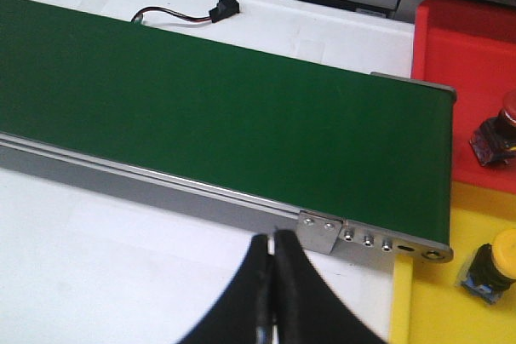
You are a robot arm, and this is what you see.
Query: As viewed from the wrist camera, by how much is the yellow tray at [443, 323] above or below the gripper's line? [inches]
Result: down: 7.0
Query: Of the red button at [510, 123] and the yellow button at [505, 265], which do my fingertips lie closer to?
Result: yellow button
Query: Looking at the image, how far left or right of the fingertips is the yellow tray at [443, 323]? [inches]
Result: right: 5.3
Query: How far into the scene is the yellow tray at [443, 323], counting from the camera? [inches] Just the number.
Result: 13.3
